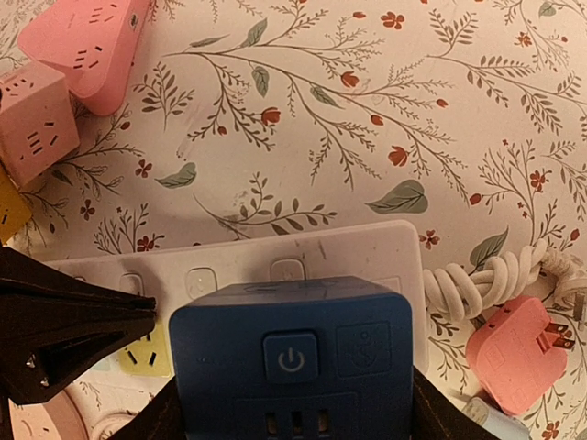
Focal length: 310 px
**What's the 3D distance the loose pink adapter at pixel [515, 354] to pixel [549, 368]?**
The distance separating the loose pink adapter at pixel [515, 354] and pixel [549, 368] is roughly 1.3 inches.

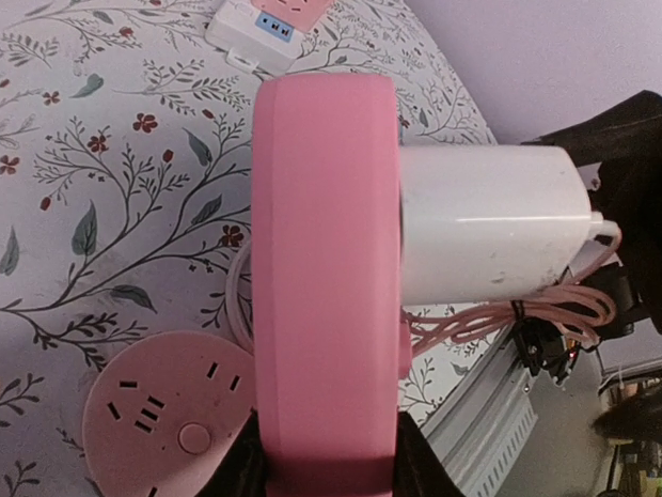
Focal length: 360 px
**What's the 3D distance pixel [316, 171] to the white plug at pixel [486, 227]?**
The distance separating pixel [316, 171] and the white plug at pixel [486, 227] is roughly 1.4 inches.

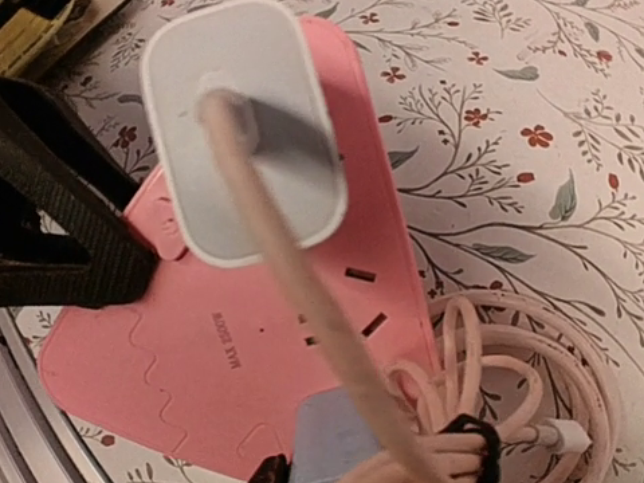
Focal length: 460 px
**What's the 3D distance the flat pink socket at pixel [197, 338] to pixel [515, 468]?**
The distance separating the flat pink socket at pixel [197, 338] and pixel [515, 468] is roughly 5.3 inches.

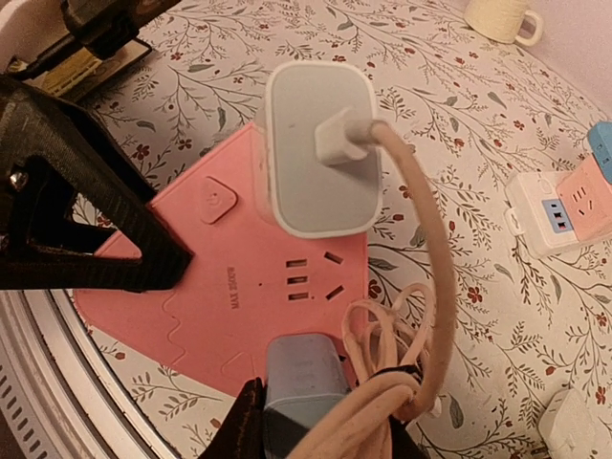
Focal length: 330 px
**What's the 3D distance pixel [160, 53] to the flat pink socket block at pixel [240, 288]?**
The distance separating pixel [160, 53] and the flat pink socket block at pixel [240, 288] is roughly 15.6 inches.

